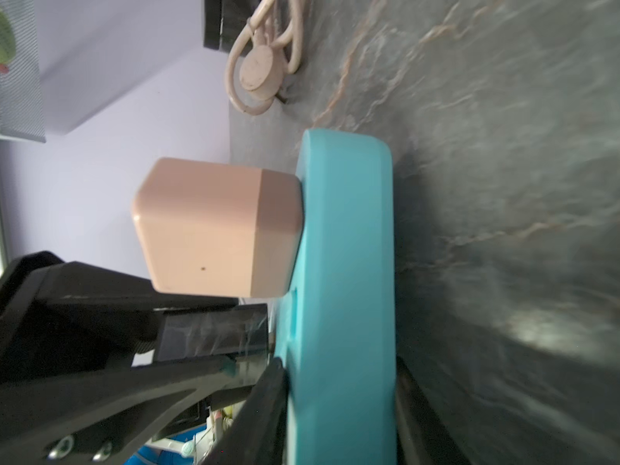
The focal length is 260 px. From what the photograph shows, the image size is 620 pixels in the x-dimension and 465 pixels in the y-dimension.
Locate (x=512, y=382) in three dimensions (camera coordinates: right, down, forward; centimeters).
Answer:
(5.7, 3.9, 6.9)

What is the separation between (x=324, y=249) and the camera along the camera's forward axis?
0.074 m

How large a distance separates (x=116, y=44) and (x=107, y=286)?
0.594 m

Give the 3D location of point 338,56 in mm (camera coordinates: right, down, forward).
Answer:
(16, -91, 142)

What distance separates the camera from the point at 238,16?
26.7cm

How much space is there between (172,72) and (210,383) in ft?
1.996

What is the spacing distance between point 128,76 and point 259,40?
0.461 meters

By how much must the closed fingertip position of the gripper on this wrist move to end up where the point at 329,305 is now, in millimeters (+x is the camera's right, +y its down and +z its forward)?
(-4, -30, -25)

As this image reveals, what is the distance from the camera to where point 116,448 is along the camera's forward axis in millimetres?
111

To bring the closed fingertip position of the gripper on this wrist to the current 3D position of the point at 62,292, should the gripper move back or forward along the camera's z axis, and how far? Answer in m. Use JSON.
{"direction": "forward", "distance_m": 0.023}

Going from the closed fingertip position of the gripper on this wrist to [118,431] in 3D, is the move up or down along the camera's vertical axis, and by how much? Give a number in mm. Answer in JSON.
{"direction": "down", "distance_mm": 25}

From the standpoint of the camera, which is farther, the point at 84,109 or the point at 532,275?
the point at 84,109

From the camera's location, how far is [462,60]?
0.077 meters

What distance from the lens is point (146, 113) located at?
1.807 ft

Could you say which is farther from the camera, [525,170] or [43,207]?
[43,207]

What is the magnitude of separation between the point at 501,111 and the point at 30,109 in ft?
2.189

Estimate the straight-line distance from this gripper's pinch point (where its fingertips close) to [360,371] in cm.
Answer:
3.0

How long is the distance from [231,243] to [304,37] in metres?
0.167

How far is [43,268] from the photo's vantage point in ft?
0.414

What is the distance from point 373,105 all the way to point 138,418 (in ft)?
0.520

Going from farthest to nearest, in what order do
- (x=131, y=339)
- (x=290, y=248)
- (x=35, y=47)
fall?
1. (x=35, y=47)
2. (x=131, y=339)
3. (x=290, y=248)

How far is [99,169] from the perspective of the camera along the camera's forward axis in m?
0.553

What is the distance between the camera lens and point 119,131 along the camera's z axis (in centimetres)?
54.7

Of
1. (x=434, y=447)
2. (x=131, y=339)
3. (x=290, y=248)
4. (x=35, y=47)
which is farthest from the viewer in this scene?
(x=35, y=47)

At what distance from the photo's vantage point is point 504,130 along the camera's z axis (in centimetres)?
6.7

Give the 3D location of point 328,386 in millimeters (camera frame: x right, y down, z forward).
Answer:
(5, 37, 69)

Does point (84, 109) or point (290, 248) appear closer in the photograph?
point (290, 248)
